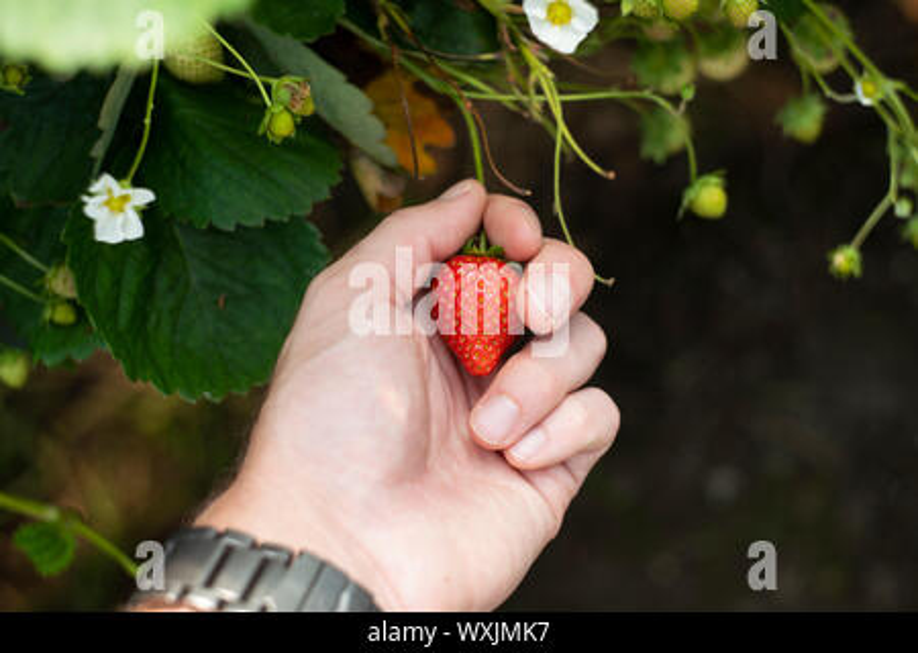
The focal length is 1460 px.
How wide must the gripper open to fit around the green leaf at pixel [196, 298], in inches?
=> Approximately 2.4 in.
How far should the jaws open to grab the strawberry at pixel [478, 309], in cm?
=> I'd estimate 2.3 cm.
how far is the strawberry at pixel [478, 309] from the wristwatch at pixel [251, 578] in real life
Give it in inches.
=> Around 3.9 in, point to point.
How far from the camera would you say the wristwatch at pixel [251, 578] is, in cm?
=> It's roughly 38.3 cm from the lens.
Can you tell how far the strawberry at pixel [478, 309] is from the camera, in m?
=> Estimated at 0.415 m.
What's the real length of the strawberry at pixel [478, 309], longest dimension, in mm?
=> I'd put the strawberry at pixel [478, 309] at 36 mm.
